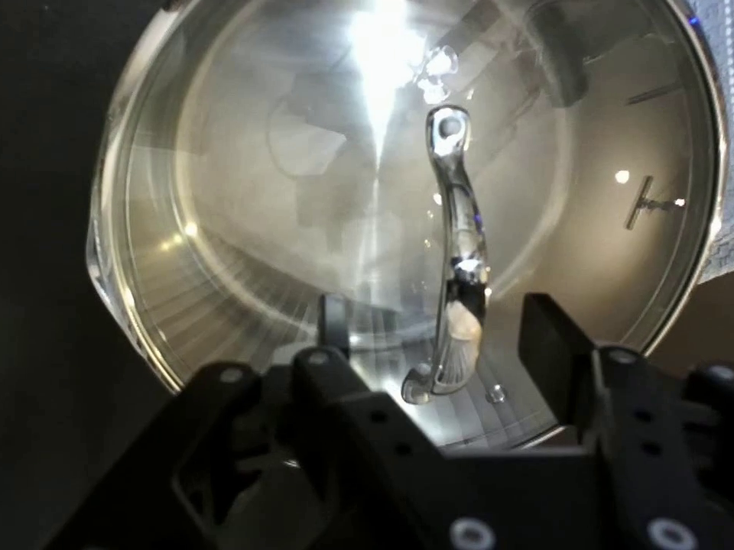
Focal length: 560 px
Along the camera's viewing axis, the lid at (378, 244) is 341 mm out.
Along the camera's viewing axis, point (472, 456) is 98 mm out.
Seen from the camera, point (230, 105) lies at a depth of 294 mm.
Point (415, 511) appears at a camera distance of 73 mm.
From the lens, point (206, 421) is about 100 mm away.
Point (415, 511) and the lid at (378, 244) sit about 272 mm from each other.
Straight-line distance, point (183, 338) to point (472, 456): 199 mm.
